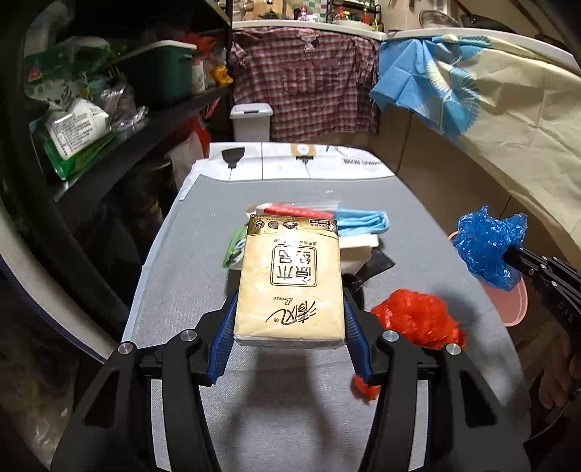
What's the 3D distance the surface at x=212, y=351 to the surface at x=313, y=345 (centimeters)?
About 4.8 centimeters.
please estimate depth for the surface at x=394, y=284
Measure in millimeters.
About 255 millimeters.
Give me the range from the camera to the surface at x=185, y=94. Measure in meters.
About 0.472 meters.
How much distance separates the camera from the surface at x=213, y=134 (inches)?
About 40.5 inches.
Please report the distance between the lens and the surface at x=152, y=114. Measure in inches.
About 13.3 inches.
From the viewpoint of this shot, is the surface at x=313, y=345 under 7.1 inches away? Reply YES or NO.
YES.
